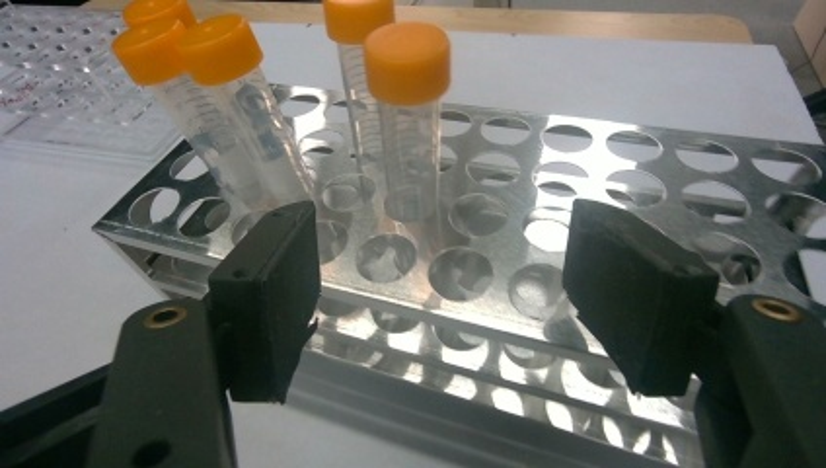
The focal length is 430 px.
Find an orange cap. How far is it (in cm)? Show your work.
Pixel: (406, 45)
Opposite edges: (365, 64), (449, 64)
Span in the image = 449 - 365 = 84 px
True span ≈ 2.0 cm
Distance from the camera = focal length * true span / span in the image = 430 * 2.0 / 84 = 10.2 cm
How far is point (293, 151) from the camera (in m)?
0.146
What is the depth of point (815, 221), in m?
0.124
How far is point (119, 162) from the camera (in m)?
0.302
